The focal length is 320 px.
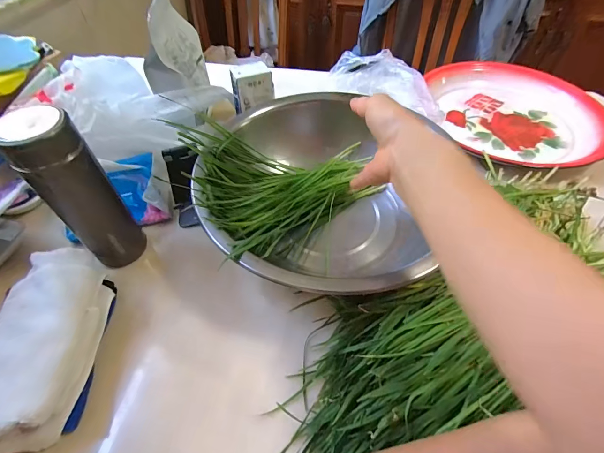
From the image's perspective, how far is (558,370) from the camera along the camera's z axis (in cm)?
16.8

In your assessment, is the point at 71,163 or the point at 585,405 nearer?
the point at 585,405

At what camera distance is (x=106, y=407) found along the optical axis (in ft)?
1.094

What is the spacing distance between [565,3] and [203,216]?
57.28 inches

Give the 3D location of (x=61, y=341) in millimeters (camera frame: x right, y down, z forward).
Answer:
(-229, 109, 306)

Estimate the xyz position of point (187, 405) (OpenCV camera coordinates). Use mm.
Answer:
(-116, 182, 327)

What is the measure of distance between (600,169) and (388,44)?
31.51 inches

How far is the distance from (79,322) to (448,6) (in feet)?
4.075

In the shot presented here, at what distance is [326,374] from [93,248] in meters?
0.310

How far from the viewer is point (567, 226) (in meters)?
0.353

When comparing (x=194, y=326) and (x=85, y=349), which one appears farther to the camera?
(x=194, y=326)

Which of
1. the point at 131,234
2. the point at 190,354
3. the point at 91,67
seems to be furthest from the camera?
the point at 91,67

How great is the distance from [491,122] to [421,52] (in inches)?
25.57

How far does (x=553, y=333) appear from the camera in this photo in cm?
17.3

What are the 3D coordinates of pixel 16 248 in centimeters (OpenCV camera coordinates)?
(-37.4, 2.8, 41.9)

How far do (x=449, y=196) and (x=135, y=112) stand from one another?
1.401ft

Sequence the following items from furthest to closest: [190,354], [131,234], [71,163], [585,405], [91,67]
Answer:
[91,67] > [131,234] > [190,354] > [71,163] > [585,405]

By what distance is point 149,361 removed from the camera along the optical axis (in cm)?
35.1

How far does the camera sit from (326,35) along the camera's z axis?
51.44 inches

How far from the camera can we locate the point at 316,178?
1.509 ft

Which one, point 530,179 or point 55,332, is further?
point 530,179

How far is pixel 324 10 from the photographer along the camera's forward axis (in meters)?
1.242

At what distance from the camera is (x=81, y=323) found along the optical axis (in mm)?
326
